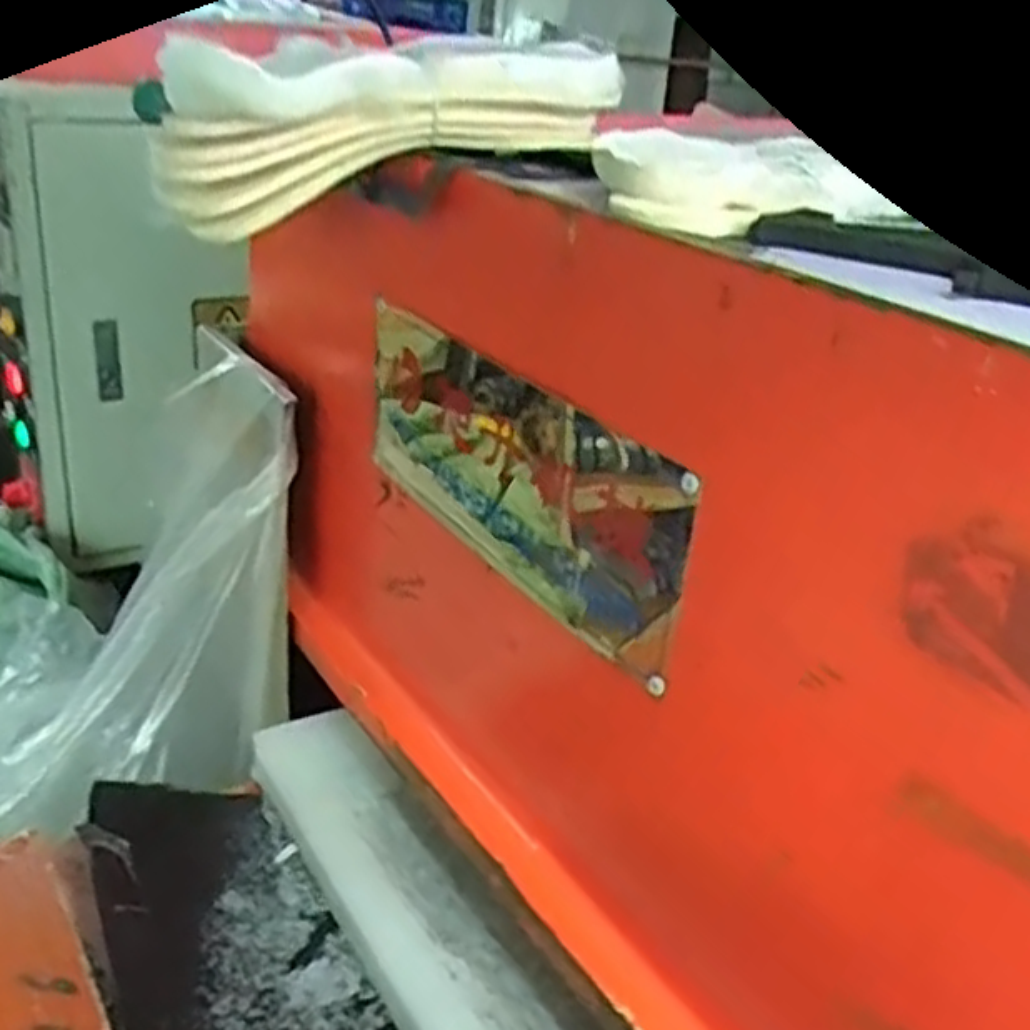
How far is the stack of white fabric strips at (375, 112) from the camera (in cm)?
54.5
